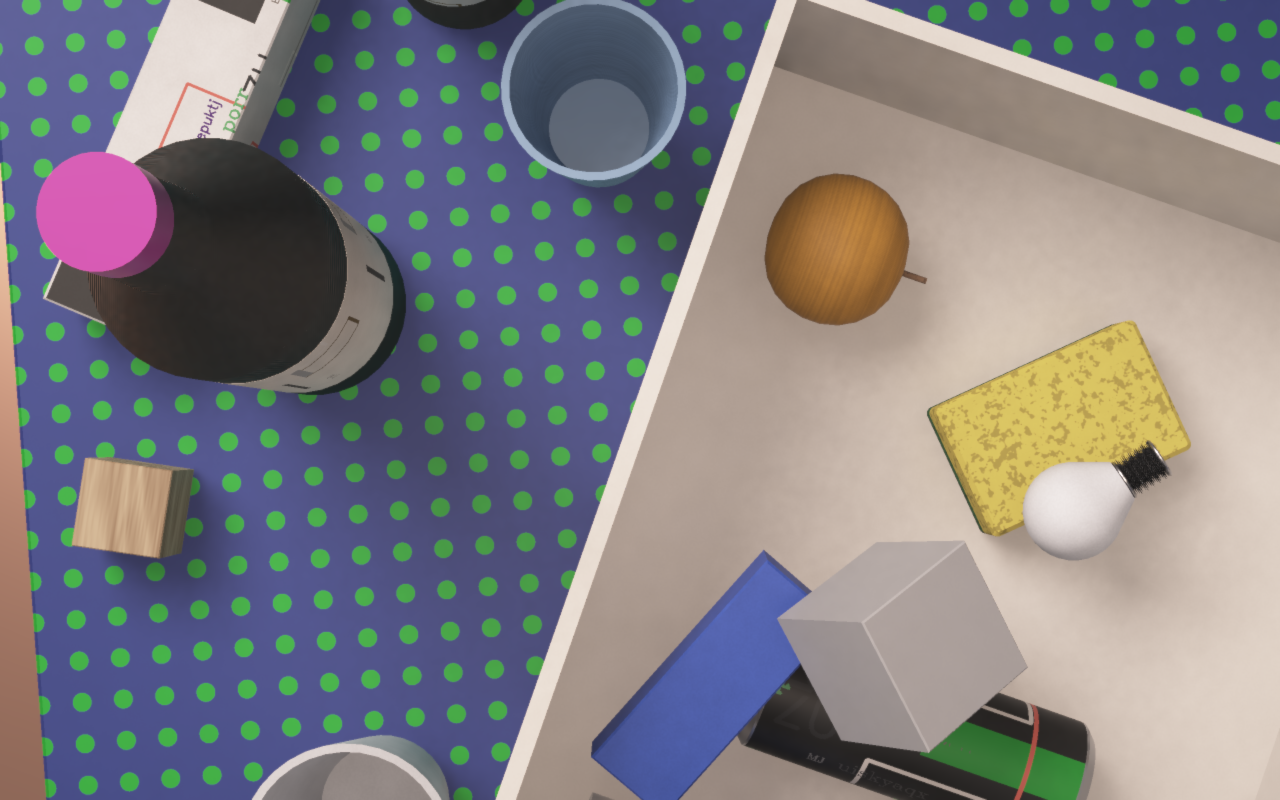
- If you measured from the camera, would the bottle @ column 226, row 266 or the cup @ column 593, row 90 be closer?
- The bottle
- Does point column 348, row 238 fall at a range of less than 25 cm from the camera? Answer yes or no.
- No
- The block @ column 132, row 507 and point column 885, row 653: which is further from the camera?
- The block @ column 132, row 507
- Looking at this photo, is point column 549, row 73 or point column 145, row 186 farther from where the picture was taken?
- Point column 549, row 73
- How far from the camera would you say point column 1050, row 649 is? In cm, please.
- 74 cm
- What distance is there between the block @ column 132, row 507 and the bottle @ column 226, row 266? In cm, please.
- 23 cm
